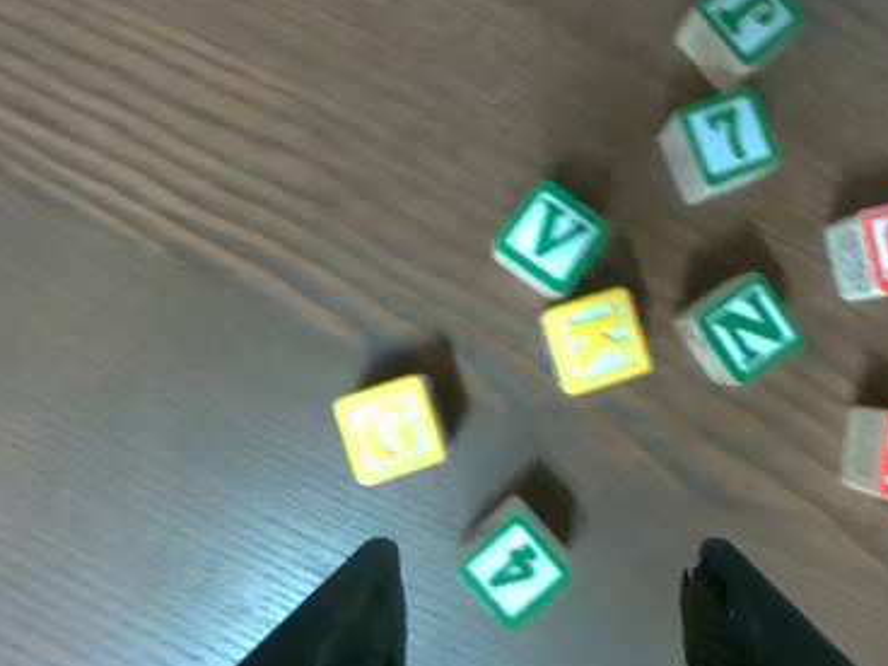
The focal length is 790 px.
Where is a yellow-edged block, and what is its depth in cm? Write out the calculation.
Position in the image: (392, 428)
Endpoints: (347, 444), (436, 415)
Span in pixels = sqrt((436 - 347)**2 + (444 - 415)**2) = 94 px
Actual span ~ 3.1 cm
Distance = focal length * actual span / span in pixels = 790 * 3.1 / 94 = 26.1 cm
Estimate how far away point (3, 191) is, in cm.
28.9
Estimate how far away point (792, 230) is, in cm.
30.5
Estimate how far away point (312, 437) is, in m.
0.29
